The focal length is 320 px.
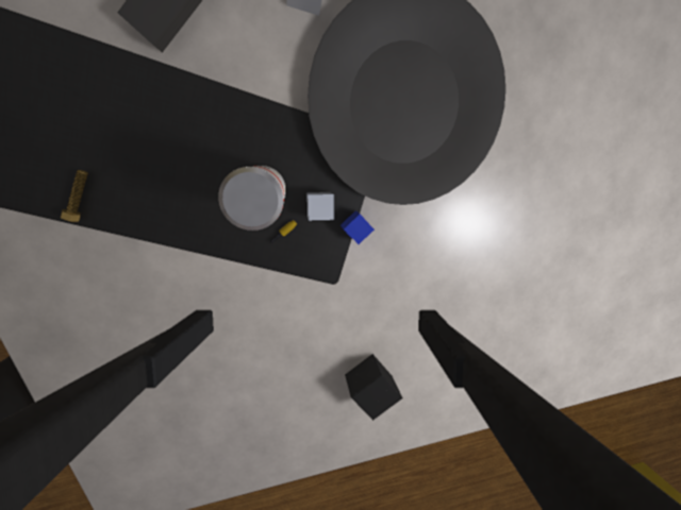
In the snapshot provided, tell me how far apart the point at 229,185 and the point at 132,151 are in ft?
0.611

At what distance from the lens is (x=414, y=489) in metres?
1.589

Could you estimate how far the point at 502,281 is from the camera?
0.484m

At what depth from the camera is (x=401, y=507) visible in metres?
1.610

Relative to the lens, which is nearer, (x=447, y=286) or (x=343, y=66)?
(x=343, y=66)

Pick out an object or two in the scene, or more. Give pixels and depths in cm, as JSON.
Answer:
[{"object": "plug", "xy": [284, 230], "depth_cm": 40.6}, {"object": "bolt", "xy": [75, 198], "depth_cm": 36.1}, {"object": "block", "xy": [358, 227], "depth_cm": 40.0}, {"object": "plate", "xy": [407, 97], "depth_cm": 39.0}, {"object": "can", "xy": [252, 197], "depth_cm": 27.0}, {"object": "cube", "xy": [320, 206], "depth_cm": 38.4}]

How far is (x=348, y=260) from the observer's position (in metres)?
0.439

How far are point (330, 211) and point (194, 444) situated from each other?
402mm

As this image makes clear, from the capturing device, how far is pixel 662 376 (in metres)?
0.588

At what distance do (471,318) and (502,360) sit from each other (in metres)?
0.102

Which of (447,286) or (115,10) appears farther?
(447,286)

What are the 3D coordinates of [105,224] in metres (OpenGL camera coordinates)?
(-0.276, 0.036, -0.382)

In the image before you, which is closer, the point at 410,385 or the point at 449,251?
the point at 449,251

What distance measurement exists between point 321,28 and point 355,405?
1.673ft

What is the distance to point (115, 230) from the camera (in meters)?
0.386

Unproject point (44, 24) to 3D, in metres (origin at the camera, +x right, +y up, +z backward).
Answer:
(-0.296, 0.230, -0.325)

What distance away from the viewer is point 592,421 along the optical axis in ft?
5.397

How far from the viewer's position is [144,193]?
38.0cm
